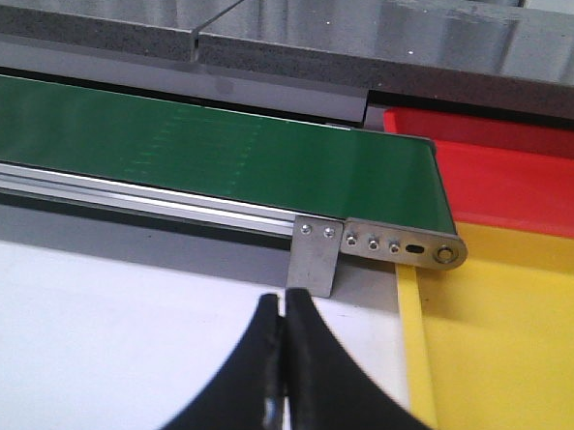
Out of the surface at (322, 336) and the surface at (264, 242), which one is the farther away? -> surface at (264, 242)
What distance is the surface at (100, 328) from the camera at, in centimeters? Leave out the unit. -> 31.2
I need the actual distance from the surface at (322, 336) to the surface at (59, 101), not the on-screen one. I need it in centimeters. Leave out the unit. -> 41.6
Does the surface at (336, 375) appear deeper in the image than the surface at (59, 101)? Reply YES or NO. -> NO
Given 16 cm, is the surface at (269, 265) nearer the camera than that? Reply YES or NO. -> NO
